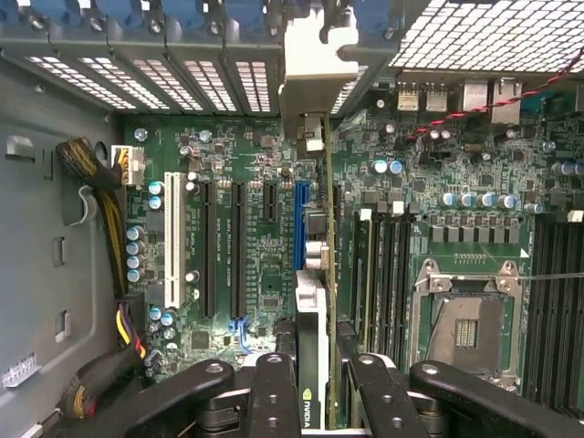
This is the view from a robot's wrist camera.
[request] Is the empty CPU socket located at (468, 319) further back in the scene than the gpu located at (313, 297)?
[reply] yes
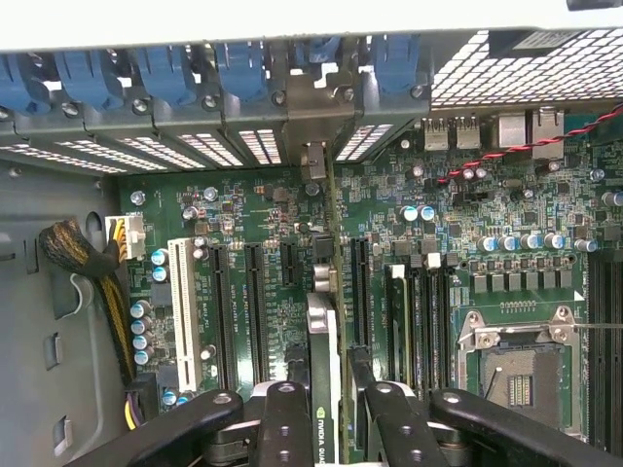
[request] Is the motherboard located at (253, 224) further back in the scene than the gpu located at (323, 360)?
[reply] yes
